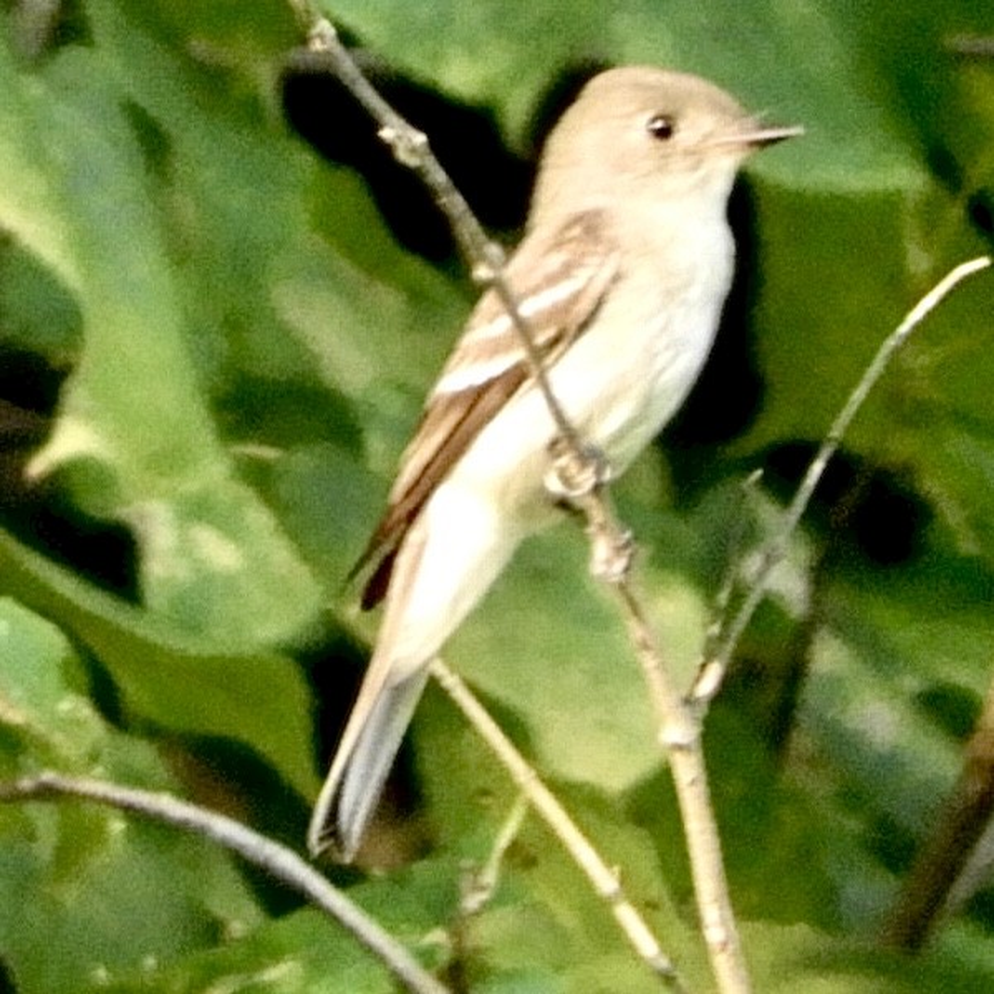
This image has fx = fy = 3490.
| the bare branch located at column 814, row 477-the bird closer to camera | the bare branch |
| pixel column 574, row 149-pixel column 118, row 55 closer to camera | pixel column 118, row 55 |
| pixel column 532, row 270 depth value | 54 cm |
